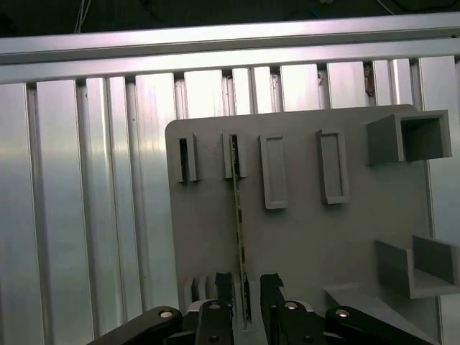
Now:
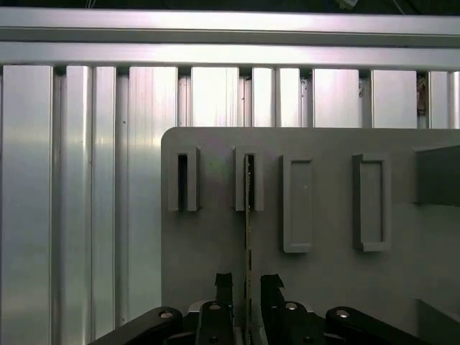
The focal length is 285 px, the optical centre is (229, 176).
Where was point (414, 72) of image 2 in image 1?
[361, 62]
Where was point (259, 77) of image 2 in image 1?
[238, 76]
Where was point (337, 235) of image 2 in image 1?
[308, 195]
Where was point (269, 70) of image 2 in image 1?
[246, 70]
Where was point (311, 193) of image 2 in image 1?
[285, 163]
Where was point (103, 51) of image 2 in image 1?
[114, 65]
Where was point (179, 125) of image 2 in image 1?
[178, 118]
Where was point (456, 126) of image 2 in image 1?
[398, 102]
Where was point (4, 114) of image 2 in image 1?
[40, 120]
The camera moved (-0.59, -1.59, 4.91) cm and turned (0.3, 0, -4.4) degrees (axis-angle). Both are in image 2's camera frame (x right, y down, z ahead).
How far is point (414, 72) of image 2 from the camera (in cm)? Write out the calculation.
In image 1: (361, 62)
Lens distortion: small
Corrected for the turn = (361, 62) rotated by (-0.3, 0, 4.4) degrees = (369, 74)
Shift in x = 369 - 414 = -45 px
Pixels from centre = 369 - 229 = 140 px
Depth = (focal length * move right - pixels from centre * move ahead) / shift = (285 * (-0.59) - 140 * 4.91) / (-45) = (-168.15 - 687.4) / (-45) = -855.55 / (-45) = 19.0 cm
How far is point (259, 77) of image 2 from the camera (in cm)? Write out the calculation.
In image 1: (238, 76)
Lens distortion: small
Corrected for the turn = (238, 76) rotated by (-0.3, 0, 4.4) degrees = (246, 79)
Shift in x = 246 - 259 = -13 px
Pixels from centre = 246 - 229 = 17 px
Depth = (focal length * move right - pixels from centre * move ahead) / shift = (285 * (-0.59) - 17 * 4.91) / (-13) = (-168.15 - 83.47) / (-13) = -251.62 / (-13) = 19.4 cm
